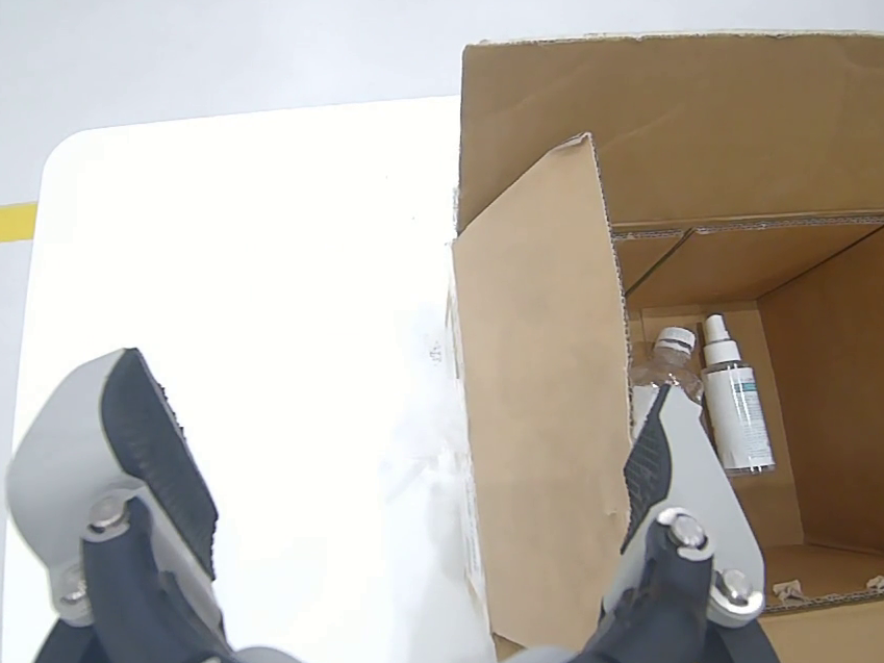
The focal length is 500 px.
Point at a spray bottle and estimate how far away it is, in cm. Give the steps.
Position in the image: (733, 405)
Edges: (712, 316), (750, 472)
Size in the image = √((750 - 712)² + (472 - 316)²) = 161 px
True size ≈ 13.6 cm
Distance from the camera = focal length · true size / size in the image = 500 · 13.6 / 161 = 42.2 cm
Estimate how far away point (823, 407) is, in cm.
38.9
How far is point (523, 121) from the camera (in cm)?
24.4
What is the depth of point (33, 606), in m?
0.421
